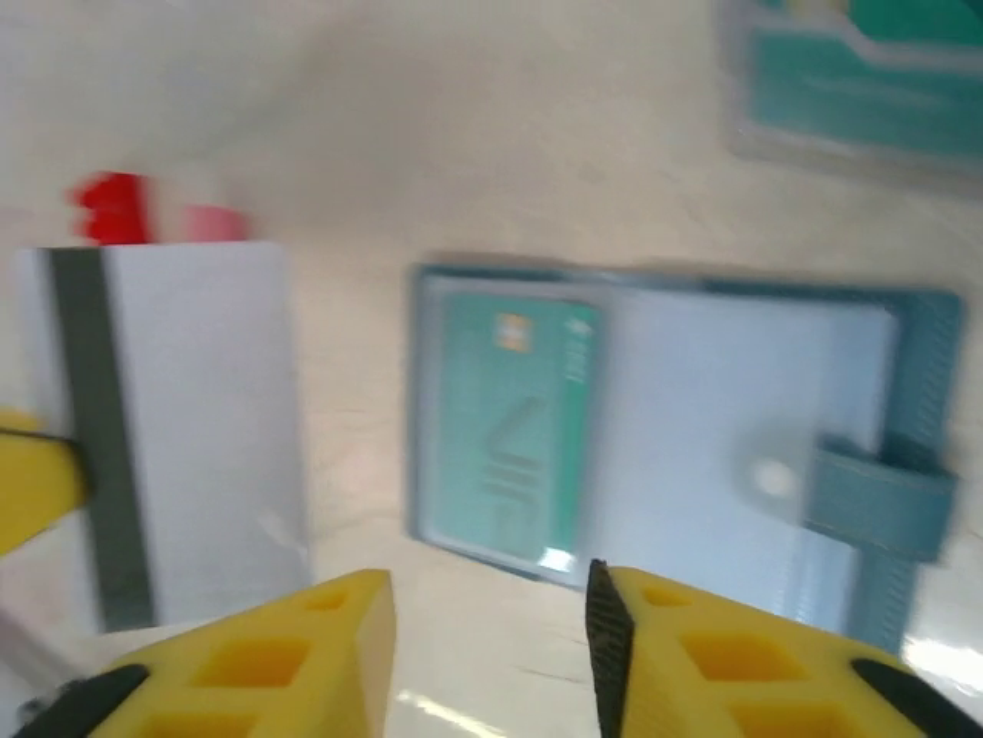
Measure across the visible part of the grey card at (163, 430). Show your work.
Actual size: about 4.9 cm
Edge pixels: (72, 441), (299, 415)
Size in pixels = sqrt((299 - 72)^2 + (441 - 415)^2) = 228 px
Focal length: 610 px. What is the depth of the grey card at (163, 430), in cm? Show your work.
Distance from the camera = focal length * actual size / size in pixels = 610 * 4.9 / 228 = 13.1 cm
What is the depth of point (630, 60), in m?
0.169
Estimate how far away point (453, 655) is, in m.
0.238
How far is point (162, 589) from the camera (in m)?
0.134
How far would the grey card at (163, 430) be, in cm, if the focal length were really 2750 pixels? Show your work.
Distance from the camera = focal length * actual size / size in pixels = 2750 * 4.9 / 228 = 59.1 cm
